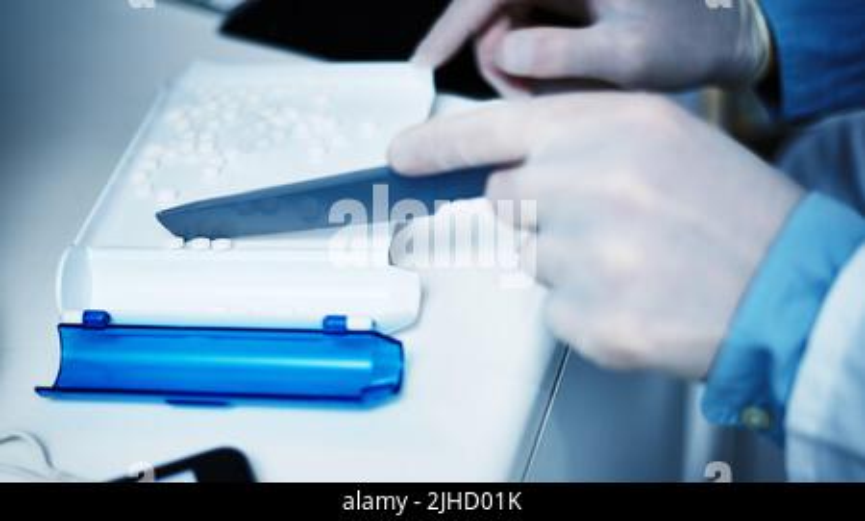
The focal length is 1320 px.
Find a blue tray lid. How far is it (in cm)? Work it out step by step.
Pixel: (225, 362)
Edge pixels: (64, 362), (402, 366)
Span in the image = sqrt((402 - 64)^2 + (366 - 362)^2) = 338 px
True span: about 15.0 cm
Distance from the camera = focal length * true span / span in the image = 1320 * 15.0 / 338 = 58.6 cm
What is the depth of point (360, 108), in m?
0.73
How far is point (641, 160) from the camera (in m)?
0.56
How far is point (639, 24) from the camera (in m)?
0.71
